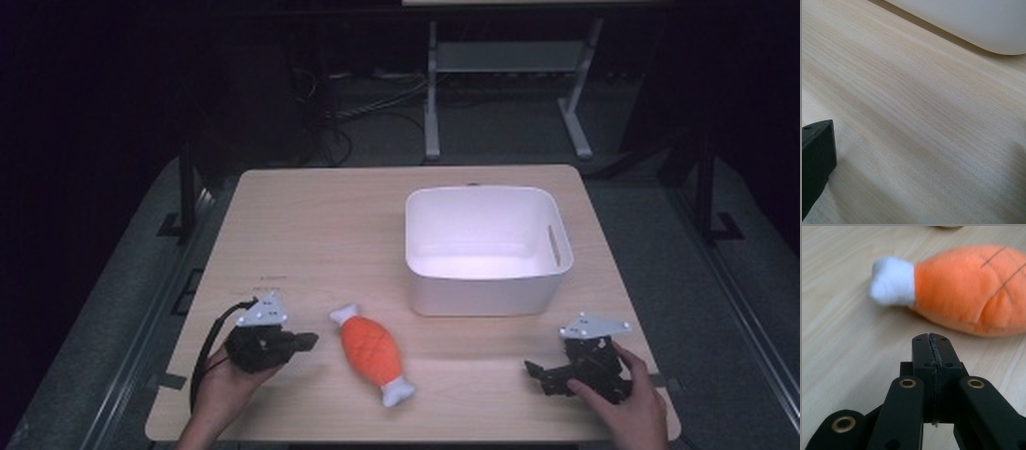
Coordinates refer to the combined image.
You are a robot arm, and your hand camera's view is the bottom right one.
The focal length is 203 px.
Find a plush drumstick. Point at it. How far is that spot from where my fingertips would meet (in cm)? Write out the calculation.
Where the fingertips would meet: pixel (928, 351), depth ≈ 11.4 cm
Plush drumstick: pixel (993, 289), depth ≈ 13.6 cm
Forward = object depth - fingertip depth = 13.6 - 11.4 = 2.2 cm
Right of the fingertips ≈ 4.6 cm
Down from the fingertips ≈ -4.0 cm
Total distance = sqrt(forward^2 + right^2 + down^2) = sqrt(2.2^2 + 4.6^2 + (-4.0)^2) = 6.5 cm
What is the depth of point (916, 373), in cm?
8.0
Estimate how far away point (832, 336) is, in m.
0.16
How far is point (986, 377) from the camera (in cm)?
15.7
